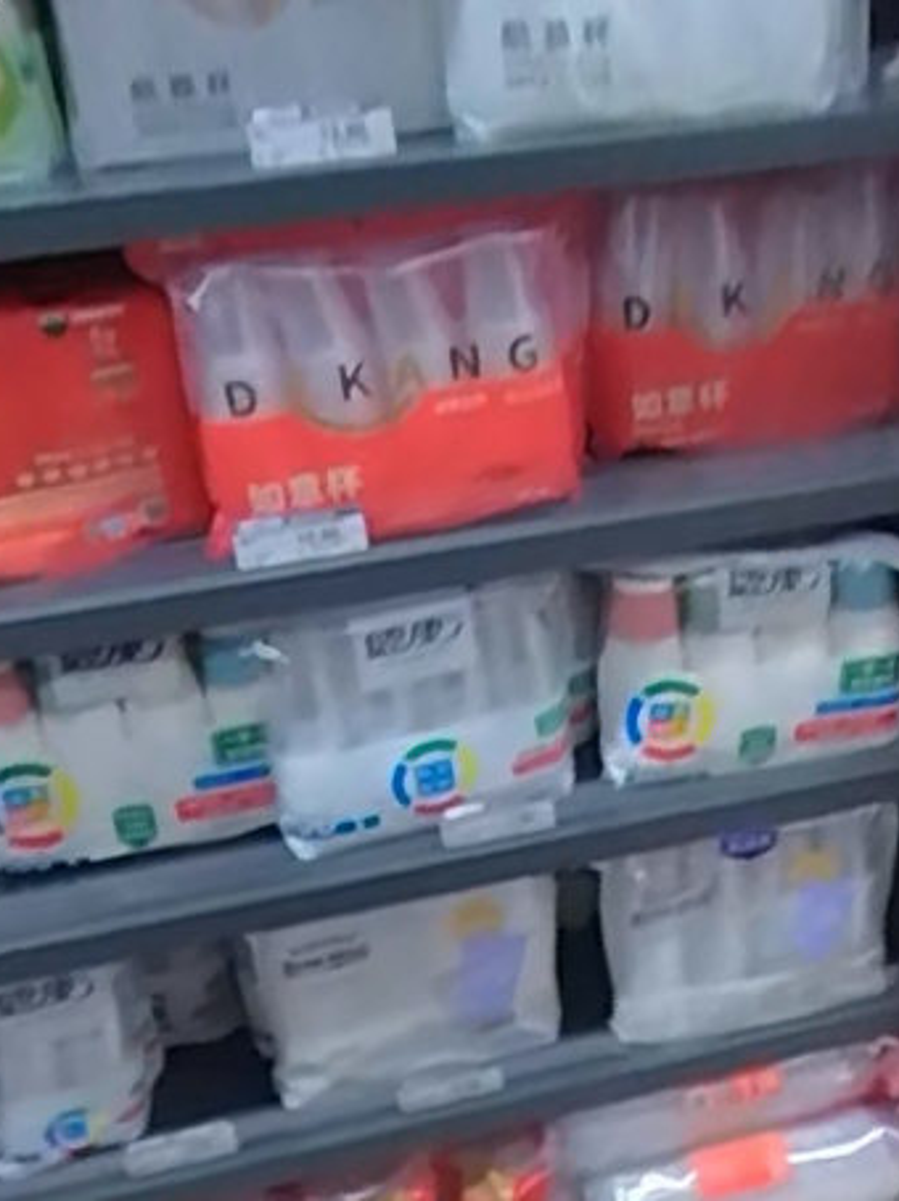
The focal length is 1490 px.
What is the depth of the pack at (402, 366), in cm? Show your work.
Edge pixels: (186, 387), (586, 329)
True span ~ 32.7 cm
Apparent span = sqrt((586 - 186)**2 + (387 - 329)**2) = 404 px
Depth = focal length * true span / apparent span = 1490 * 32.7 / 404 = 120.6 cm
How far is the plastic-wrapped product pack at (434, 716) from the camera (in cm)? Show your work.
Edge pixels: (269, 748), (571, 679)
True span ~ 27.6 cm
Apparent span = sqrt((571 - 269)**2 + (748 - 679)**2) = 310 px
Depth = focal length * true span / apparent span = 1490 * 27.6 / 310 = 132.7 cm
